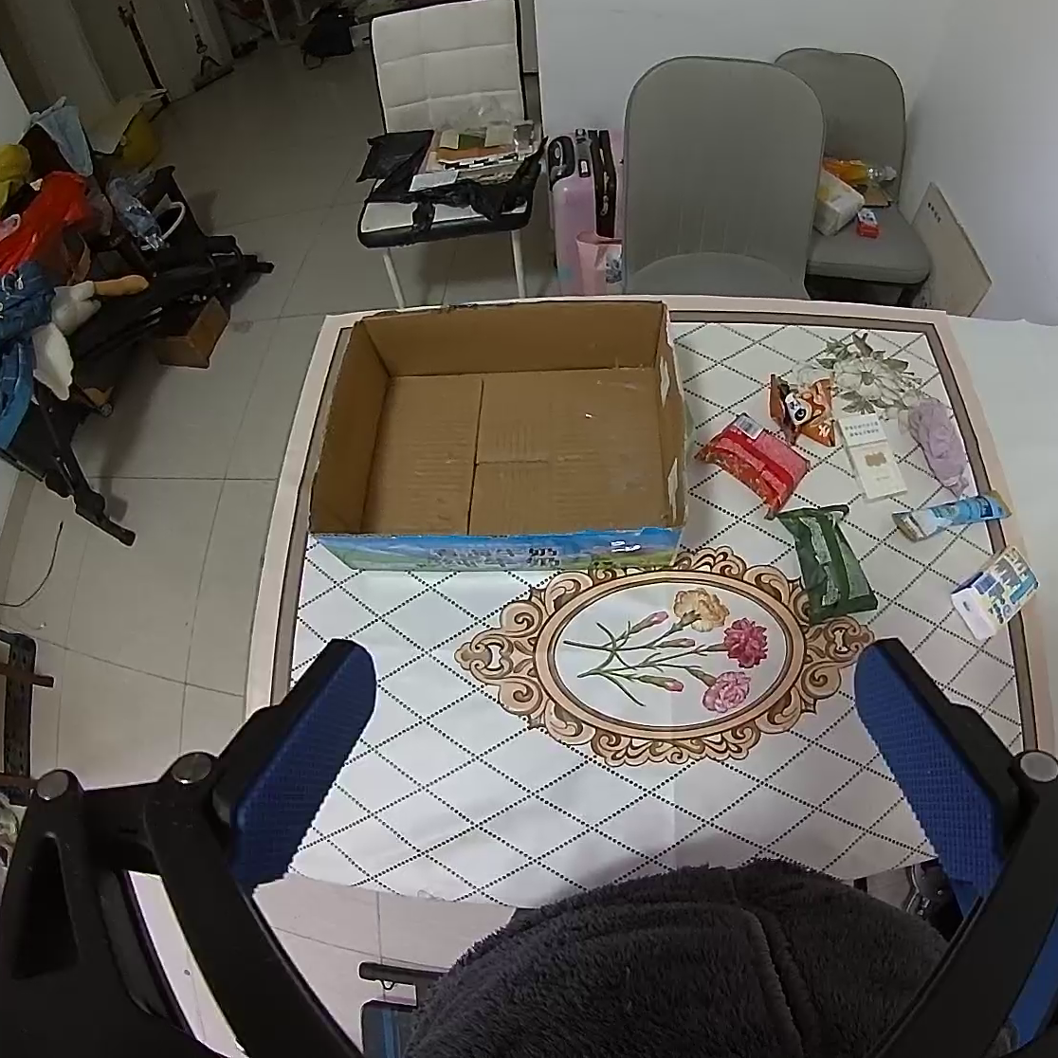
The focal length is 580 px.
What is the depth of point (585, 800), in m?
0.45
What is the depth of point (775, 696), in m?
0.50
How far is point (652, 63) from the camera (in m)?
1.14
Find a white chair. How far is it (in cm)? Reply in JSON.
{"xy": [446, 110], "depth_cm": 127.8}
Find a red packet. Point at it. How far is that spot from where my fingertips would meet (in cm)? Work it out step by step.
Where the fingertips would meet: pixel (613, 623), depth ≈ 13.1 cm
Red packet: pixel (752, 462), depth ≈ 57.6 cm
Forward = object depth − fingertip depth = 57.6 − 13.1 = 44.5 cm
Right of the fingertips ≈ 14.0 cm
Down from the fingertips ≈ -4.4 cm
Straight-line distance = √(forward² + right² + down²) = √(44.5² + 14.0² + (-4.4)²) = 46.9 cm
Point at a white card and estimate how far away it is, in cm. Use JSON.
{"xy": [870, 456], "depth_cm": 60.5}
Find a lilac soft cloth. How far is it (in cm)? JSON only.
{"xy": [937, 438], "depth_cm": 62.4}
